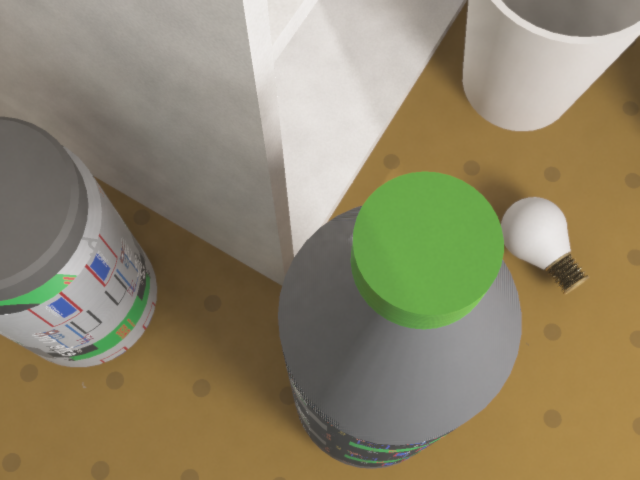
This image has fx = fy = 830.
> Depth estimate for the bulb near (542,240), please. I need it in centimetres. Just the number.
35.7
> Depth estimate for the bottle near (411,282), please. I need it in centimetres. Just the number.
16.2
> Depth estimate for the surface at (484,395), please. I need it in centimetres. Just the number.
21.3
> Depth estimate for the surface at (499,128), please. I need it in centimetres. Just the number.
40.2
